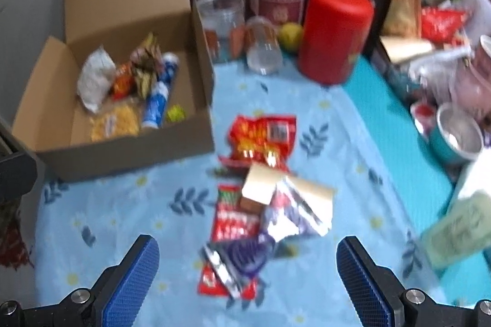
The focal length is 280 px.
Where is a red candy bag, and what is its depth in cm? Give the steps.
Pixel: (265, 140)
Endpoints: (228, 139), (294, 143)
Size in the image = √((294 - 228)² + (143 - 139)²) = 66 px
Real size ≈ 8.7 cm
Distance = focal length × real size / size in the image = 280 × 8.7 / 66 = 36.9 cm
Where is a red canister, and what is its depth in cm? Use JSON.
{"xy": [340, 13], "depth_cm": 33.1}
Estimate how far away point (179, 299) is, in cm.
27.0
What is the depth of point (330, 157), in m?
0.37
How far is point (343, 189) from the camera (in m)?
0.34
